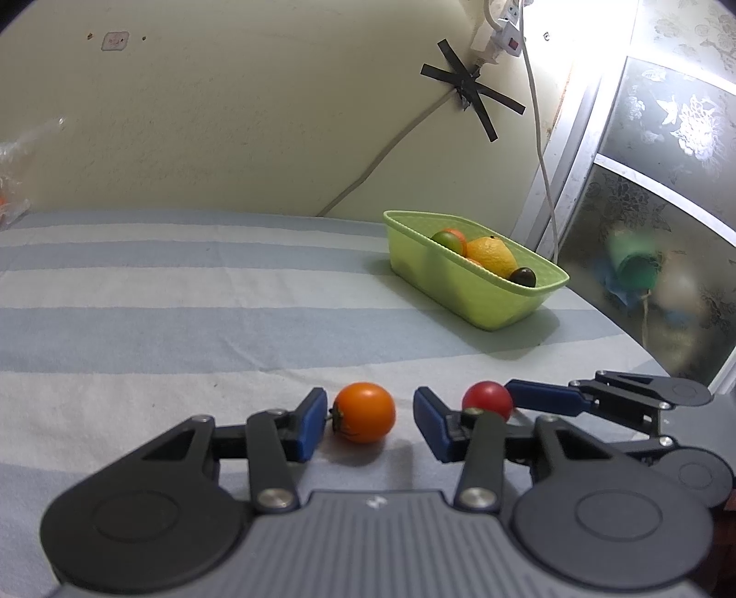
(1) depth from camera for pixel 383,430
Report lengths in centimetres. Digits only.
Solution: 14.7
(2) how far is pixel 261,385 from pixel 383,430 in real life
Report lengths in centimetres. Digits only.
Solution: 6.8
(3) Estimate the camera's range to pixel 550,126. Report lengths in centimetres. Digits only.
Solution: 54.6
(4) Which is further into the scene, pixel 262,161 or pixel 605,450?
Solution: pixel 262,161
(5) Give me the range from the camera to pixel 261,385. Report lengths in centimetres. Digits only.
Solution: 16.8
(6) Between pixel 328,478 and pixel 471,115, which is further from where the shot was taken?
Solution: pixel 471,115
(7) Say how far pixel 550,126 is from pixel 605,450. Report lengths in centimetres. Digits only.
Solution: 69.8
